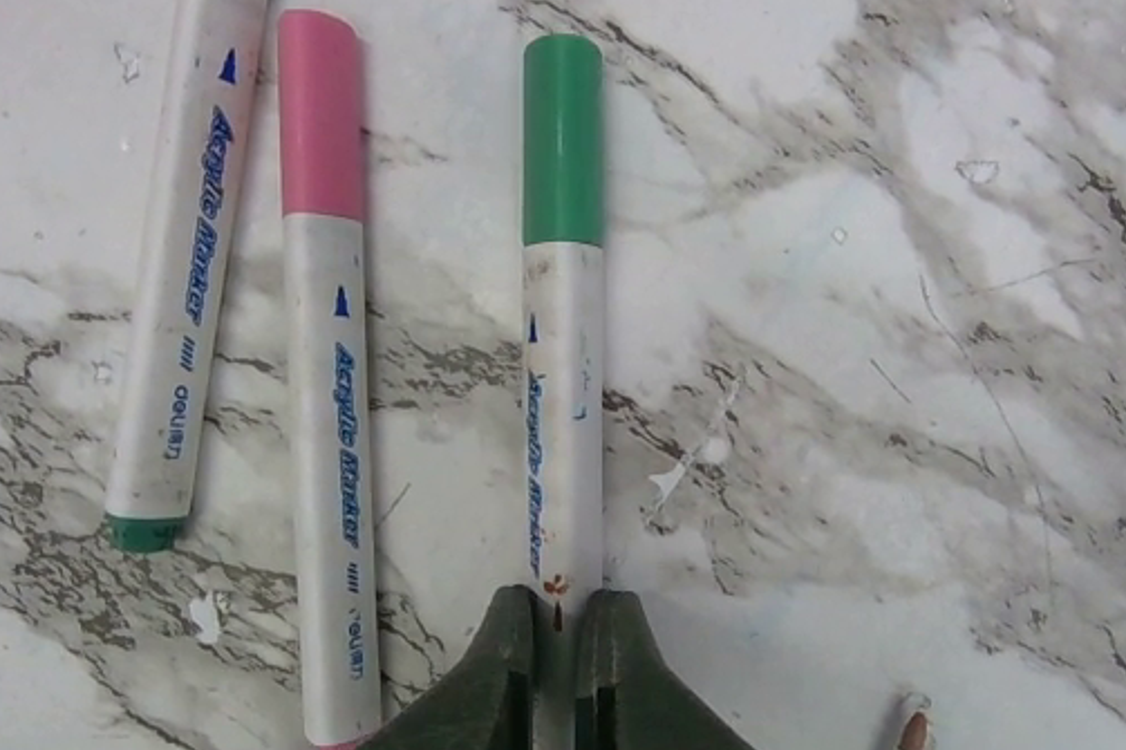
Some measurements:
Q: In the real world, how long is the green cap @ <565, 61>? (Unit: cm) Leave out the unit.
A: 3
Q: Estimate the green cap @ <565, 61>'s real width, not how big it looks in the image. (Unit: cm) Leave out the unit.
A: 1
Q: Estimate the camera's range to the green cap @ <565, 61>. (Unit: cm) Leave out the unit.
A: 13
